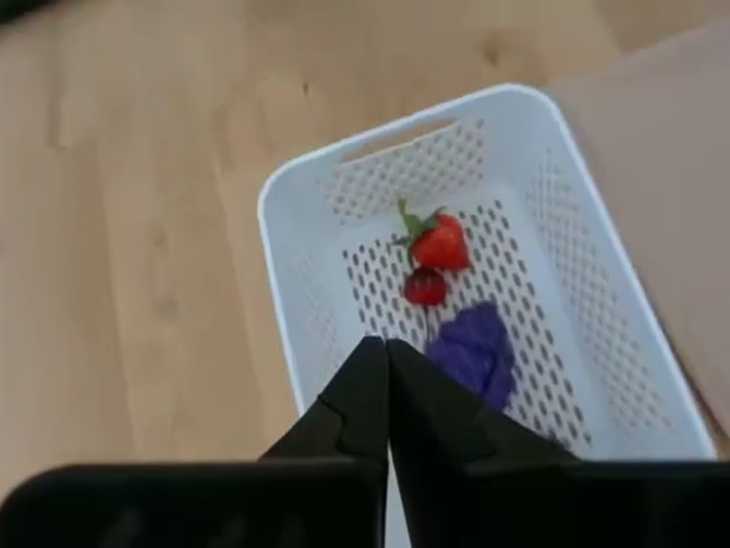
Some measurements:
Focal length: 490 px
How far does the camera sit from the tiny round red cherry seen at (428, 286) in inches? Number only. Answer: 10.9
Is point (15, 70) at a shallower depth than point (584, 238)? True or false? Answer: False.
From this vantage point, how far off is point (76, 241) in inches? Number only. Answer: 13.7
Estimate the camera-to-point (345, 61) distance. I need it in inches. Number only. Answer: 13.4
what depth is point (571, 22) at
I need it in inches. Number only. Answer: 12.3
